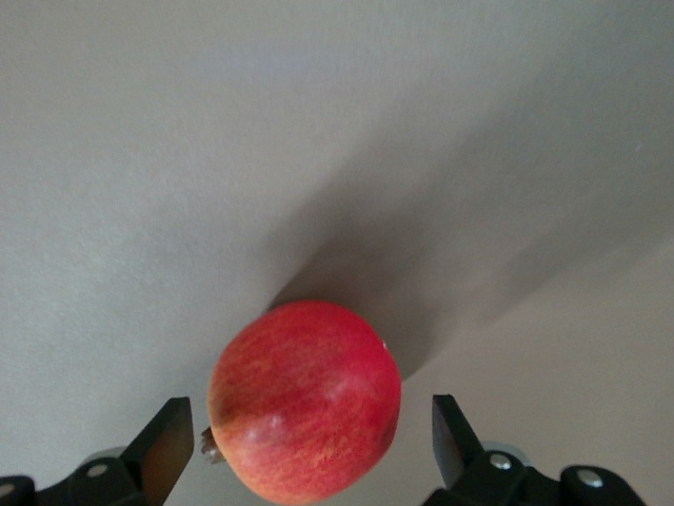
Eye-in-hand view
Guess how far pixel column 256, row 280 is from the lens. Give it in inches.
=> 7.3 inches.
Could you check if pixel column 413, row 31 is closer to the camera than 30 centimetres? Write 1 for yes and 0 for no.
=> 1
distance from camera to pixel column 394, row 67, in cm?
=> 15.6 centimetres.
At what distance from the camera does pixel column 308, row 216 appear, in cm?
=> 17.5 centimetres.
